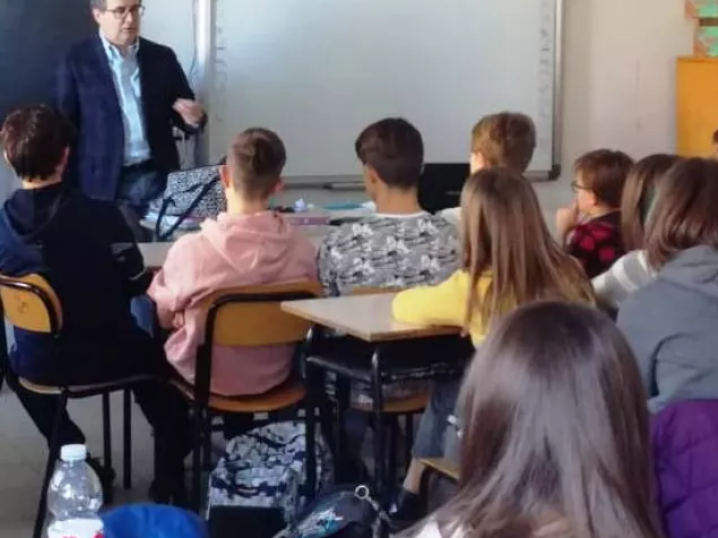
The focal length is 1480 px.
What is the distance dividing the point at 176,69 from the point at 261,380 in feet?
6.85

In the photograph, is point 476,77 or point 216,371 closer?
point 216,371

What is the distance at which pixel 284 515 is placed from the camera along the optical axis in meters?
3.81

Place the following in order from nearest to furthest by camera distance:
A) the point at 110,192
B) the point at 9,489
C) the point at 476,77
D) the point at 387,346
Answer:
the point at 387,346 → the point at 9,489 → the point at 110,192 → the point at 476,77

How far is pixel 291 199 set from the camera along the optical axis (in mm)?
6628

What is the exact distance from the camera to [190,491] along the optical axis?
181 inches

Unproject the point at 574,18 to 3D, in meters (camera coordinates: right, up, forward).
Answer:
(1.06, 1.23, 7.22)

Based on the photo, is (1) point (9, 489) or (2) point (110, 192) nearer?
(1) point (9, 489)

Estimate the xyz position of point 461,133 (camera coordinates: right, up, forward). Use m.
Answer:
(0.49, 0.64, 7.00)

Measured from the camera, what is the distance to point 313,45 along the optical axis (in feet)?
21.5

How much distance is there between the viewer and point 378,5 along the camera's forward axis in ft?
22.0

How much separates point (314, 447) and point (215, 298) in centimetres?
48

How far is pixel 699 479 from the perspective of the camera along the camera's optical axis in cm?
258

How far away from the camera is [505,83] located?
7.06m

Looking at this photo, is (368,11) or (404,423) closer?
(404,423)

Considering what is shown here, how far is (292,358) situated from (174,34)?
2.45 m

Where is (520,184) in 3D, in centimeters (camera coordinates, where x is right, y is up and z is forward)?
(37, 19, 335)

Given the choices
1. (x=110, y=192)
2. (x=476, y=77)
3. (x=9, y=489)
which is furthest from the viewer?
(x=476, y=77)

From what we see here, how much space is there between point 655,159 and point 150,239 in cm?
242

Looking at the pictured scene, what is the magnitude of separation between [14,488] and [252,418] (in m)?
0.84

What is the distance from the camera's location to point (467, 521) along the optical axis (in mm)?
1474

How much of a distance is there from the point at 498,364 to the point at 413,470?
200cm

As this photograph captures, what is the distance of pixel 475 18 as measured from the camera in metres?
6.94
